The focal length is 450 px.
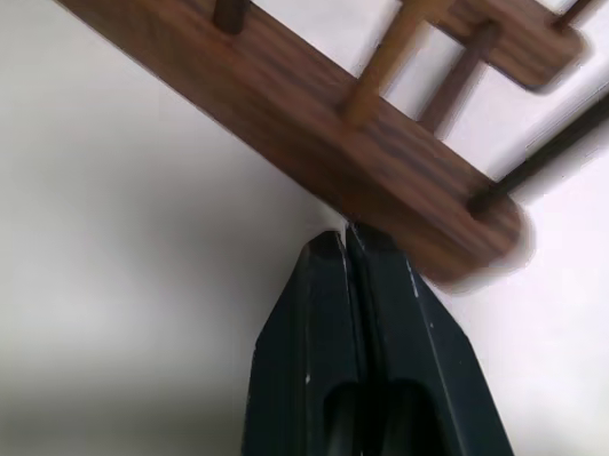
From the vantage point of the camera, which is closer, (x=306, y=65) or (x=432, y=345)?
(x=432, y=345)

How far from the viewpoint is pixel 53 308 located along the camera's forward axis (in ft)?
0.292

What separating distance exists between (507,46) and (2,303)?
0.179 m

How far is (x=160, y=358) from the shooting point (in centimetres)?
9.0

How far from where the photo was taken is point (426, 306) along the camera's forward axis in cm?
6.9

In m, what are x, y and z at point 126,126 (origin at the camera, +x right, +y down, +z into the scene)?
(-0.044, -0.025, 0.111)

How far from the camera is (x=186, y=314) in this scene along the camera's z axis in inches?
3.77

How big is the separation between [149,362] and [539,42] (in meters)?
0.166

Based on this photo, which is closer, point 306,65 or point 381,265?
point 381,265

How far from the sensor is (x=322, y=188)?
0.114 metres

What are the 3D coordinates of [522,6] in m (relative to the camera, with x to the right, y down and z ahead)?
(0.082, -0.083, 0.165)

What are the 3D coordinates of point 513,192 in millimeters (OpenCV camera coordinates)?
(45, -8, 97)

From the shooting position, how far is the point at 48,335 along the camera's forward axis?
87 millimetres

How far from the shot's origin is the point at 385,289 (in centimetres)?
6.9

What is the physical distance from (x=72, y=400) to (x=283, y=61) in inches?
3.36

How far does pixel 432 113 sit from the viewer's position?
123 millimetres

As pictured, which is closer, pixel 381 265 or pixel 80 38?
pixel 381 265

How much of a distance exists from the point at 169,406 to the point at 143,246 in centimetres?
3.4

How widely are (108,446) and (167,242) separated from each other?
41 millimetres

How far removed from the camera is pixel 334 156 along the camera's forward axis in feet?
0.344

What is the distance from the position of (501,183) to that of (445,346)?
4.8cm
